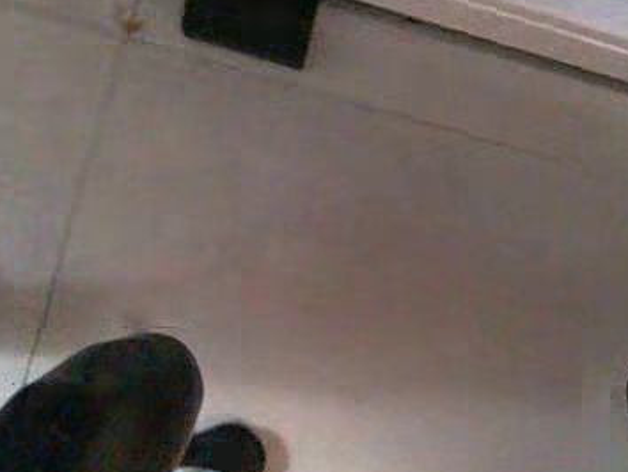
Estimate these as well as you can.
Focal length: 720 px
**Compute the norm of the vector from pixel (x=439, y=274) to pixel (x=180, y=208). [m] Use a full sentence.**
A string stretched from pixel (x=439, y=274) to pixel (x=180, y=208) would measure 0.228 meters.

**Depth to pixel (x=439, y=274), please. [m] Use a full sentence.**
The estimated depth of pixel (x=439, y=274) from the camera is 0.622 meters.

**Depth reading at pixel (x=169, y=354)? [m] Use a full sentence.**
The camera's distance to pixel (x=169, y=354) comes out to 0.098 meters.

**How far off is pixel (x=180, y=208) from whoever took this picture? [m] Use a full sentence.**
The distance from the camera to pixel (x=180, y=208) is 0.610 meters.

**I'm wondering how far pixel (x=323, y=467) is from pixel (x=428, y=114). [m] Use a full sentence.**
distance from pixel (x=428, y=114) to pixel (x=323, y=467) is roughly 0.316 meters

**What's the depth of pixel (x=572, y=71) in this frame? [m] Use a full sentence.**
Pixel (x=572, y=71) lies at roughly 0.629 meters from the camera.

**In this picture, how far from the camera is pixel (x=282, y=23)? [m] Use a full sentence.**
The distance from the camera to pixel (x=282, y=23) is 0.618 meters.

**Find the depth of pixel (x=428, y=114). [m] Use a full sentence.**
The depth of pixel (x=428, y=114) is 0.626 meters.

